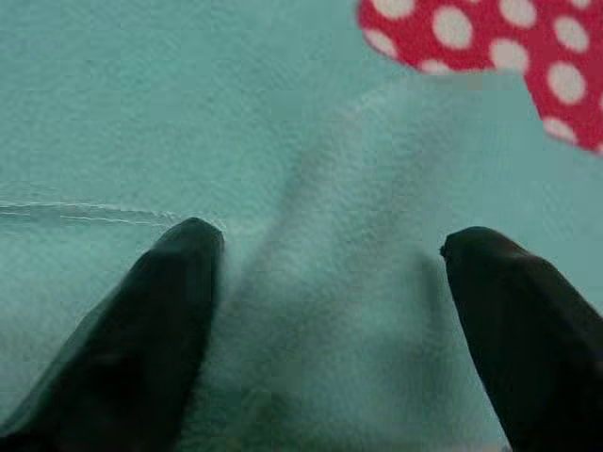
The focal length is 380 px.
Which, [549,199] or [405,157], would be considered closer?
[405,157]

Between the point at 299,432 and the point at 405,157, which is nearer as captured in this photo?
the point at 299,432

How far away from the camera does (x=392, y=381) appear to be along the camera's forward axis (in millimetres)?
92

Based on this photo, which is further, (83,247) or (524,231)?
(524,231)

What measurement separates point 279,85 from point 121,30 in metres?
0.05

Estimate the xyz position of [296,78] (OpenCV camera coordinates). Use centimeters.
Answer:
(-0.2, -4.3, 11.5)

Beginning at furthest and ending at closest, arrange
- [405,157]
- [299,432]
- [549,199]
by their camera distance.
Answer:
[549,199] > [405,157] > [299,432]

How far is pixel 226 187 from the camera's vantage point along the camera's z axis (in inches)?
4.06

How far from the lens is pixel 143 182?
0.310 feet

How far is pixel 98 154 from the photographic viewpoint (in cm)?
10.1

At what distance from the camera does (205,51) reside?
0.367ft

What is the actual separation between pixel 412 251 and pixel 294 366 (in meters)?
0.04

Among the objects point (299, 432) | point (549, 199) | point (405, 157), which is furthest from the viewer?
point (549, 199)

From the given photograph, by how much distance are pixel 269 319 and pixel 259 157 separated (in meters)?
0.04

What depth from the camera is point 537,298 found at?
2.54 inches

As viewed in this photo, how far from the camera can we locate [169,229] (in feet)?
0.31

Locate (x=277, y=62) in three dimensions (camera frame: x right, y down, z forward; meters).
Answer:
(-0.007, -0.049, 0.115)

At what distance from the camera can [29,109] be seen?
9.9cm

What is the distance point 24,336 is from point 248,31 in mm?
100

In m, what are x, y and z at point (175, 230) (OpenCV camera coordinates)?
(-0.030, 0.002, 0.091)

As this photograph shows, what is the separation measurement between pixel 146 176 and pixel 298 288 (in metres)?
0.05

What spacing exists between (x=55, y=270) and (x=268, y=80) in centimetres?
7.5

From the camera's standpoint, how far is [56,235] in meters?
0.09
